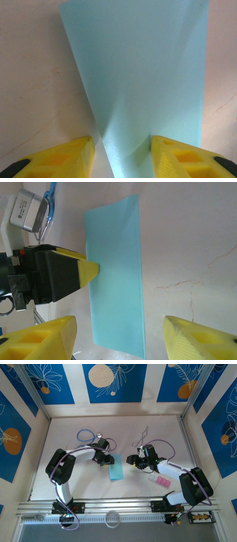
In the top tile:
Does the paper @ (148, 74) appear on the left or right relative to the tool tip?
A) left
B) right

B

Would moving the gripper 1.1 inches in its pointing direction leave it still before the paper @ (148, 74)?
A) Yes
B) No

B

